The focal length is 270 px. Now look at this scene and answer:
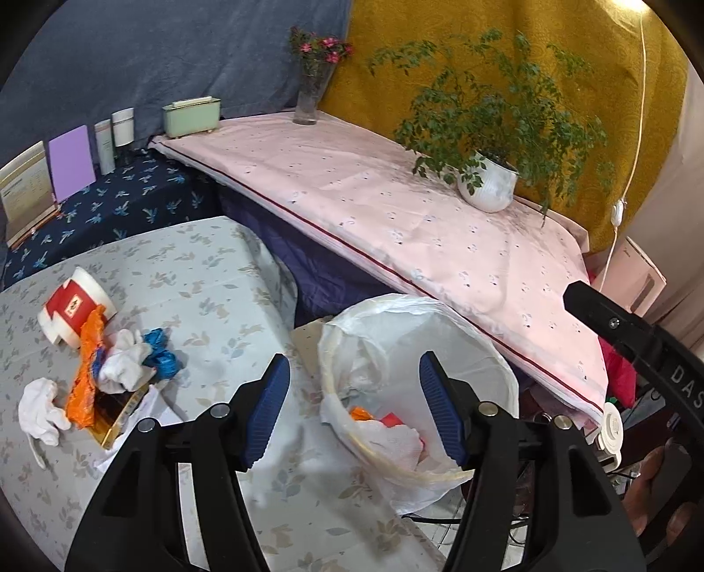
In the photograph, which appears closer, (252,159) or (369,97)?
(252,159)

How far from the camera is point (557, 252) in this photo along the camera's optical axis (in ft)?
1.950

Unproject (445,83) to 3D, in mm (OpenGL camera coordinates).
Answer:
(270, 593, -599)

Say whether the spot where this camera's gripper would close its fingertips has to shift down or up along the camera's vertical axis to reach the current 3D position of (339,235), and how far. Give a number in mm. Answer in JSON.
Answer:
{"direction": "up", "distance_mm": 112}

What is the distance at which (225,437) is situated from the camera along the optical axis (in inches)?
2.58

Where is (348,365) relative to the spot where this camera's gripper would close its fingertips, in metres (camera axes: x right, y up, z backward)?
(-0.006, -0.077, -0.238)

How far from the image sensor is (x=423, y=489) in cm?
18.1

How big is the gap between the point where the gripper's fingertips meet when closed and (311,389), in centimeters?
15.7

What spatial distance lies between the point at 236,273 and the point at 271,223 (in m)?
0.383

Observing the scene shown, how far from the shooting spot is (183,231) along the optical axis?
1.303 ft

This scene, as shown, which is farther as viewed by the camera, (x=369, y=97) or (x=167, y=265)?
(x=369, y=97)

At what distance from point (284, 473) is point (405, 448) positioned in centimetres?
25.1

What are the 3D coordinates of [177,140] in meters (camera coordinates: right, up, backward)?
(-0.539, 0.446, -0.616)

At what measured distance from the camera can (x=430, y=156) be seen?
572 mm

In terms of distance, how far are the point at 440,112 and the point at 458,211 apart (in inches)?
9.69

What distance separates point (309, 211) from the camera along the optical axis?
1.426 ft

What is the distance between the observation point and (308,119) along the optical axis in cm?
93.0

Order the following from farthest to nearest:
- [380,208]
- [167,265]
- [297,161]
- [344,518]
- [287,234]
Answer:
[287,234] > [297,161] > [380,208] > [167,265] > [344,518]

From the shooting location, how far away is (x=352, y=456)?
21.9 cm

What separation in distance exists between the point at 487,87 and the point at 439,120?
178 millimetres

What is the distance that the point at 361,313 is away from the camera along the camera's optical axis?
0.320 meters

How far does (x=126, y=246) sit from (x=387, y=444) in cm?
54.7

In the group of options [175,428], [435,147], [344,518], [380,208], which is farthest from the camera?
[435,147]

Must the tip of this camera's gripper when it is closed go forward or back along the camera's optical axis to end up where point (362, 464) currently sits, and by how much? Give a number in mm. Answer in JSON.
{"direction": "forward", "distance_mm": 84}

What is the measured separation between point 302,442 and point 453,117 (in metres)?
0.618

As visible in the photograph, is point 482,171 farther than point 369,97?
No

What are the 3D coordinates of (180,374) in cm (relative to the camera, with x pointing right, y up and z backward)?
(-18.4, -9.4, -23.5)
